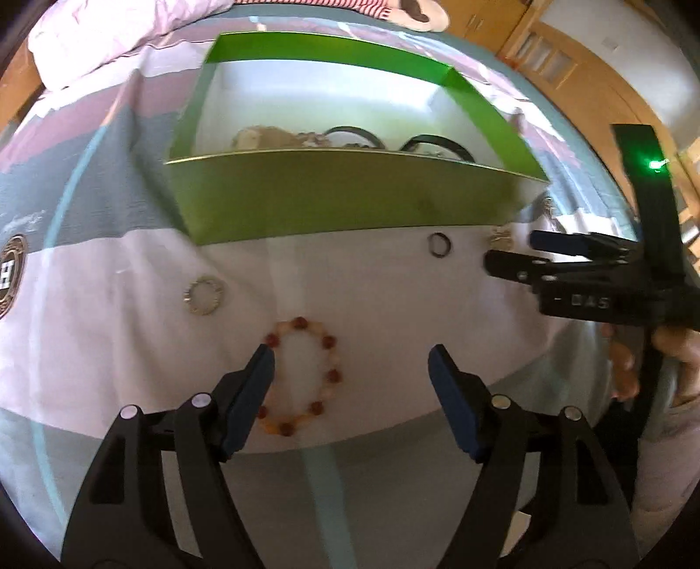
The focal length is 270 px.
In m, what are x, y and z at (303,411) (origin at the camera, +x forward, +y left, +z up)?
(0.127, 0.024, -0.069)

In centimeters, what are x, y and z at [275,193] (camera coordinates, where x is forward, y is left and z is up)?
(12.7, 3.7, 4.2)

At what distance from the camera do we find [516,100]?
525mm

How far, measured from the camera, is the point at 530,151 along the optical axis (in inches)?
7.34

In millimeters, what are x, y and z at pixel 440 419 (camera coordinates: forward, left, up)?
(143, -56, -87)

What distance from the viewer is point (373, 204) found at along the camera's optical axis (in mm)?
158

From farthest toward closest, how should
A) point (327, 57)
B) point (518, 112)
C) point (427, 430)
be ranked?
point (518, 112) > point (327, 57) > point (427, 430)

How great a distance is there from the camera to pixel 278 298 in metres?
0.148

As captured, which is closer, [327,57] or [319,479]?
[319,479]

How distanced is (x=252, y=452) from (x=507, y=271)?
18.2cm

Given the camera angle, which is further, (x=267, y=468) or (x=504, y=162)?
(x=504, y=162)

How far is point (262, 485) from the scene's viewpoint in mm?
103

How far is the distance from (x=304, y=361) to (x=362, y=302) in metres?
0.050

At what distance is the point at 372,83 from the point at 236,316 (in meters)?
0.288

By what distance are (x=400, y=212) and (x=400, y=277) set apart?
44 millimetres

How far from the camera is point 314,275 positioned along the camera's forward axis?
6.30 inches

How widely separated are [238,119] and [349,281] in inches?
7.17

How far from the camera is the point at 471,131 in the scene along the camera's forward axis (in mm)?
249

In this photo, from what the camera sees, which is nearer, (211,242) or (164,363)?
(164,363)

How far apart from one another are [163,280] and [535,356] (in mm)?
281

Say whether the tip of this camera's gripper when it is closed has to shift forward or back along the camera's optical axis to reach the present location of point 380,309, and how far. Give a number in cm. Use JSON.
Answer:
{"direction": "forward", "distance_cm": 3.3}

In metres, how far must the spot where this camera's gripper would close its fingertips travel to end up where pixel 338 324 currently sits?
0.024

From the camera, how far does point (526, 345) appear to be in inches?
7.26

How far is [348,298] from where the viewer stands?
0.160 meters

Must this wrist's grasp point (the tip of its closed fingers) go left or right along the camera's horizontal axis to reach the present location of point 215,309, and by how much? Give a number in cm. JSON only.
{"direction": "left", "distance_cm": 7.4}

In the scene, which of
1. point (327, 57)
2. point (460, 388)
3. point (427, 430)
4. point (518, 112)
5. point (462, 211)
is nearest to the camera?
point (460, 388)

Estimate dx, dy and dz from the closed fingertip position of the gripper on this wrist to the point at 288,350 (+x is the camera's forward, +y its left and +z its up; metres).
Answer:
(0.008, 0.033, -0.004)
